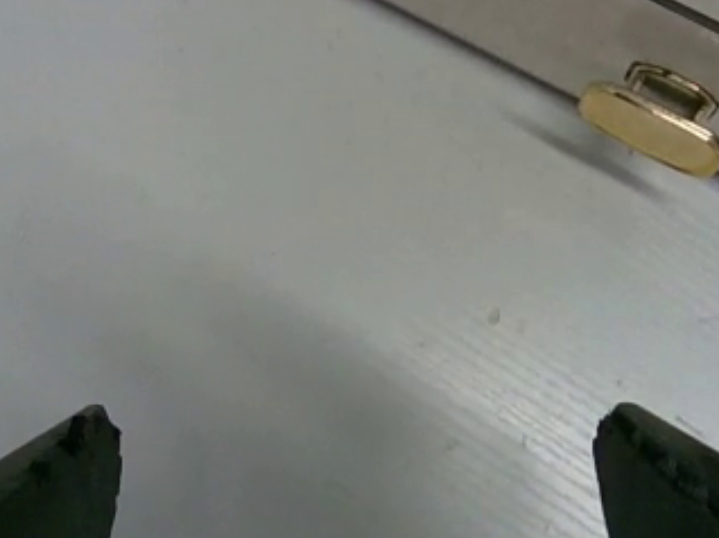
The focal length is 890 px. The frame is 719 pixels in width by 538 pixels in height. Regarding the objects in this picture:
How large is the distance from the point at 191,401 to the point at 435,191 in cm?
9.4

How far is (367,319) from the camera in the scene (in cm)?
25.7

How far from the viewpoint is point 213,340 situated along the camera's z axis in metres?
0.259

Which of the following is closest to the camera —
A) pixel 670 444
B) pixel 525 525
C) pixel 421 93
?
pixel 670 444

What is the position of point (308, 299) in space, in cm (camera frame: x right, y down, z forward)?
(-1.5, 0.9, 25.9)

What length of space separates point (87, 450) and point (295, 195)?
0.145 metres

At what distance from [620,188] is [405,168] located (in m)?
0.063

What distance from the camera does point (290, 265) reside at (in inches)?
10.30

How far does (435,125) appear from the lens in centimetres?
26.7

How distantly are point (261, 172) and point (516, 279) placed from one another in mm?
82

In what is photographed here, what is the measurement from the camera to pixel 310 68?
27.3 cm

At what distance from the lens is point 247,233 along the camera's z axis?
264 millimetres

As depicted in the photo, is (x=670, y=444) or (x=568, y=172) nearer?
(x=670, y=444)

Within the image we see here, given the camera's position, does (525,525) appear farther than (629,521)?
Yes

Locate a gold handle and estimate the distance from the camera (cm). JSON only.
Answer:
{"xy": [654, 118], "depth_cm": 21.7}

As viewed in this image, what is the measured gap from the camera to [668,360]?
249 mm

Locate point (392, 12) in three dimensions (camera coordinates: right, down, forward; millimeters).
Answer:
(10, -79, 276)

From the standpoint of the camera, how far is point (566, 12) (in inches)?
8.62
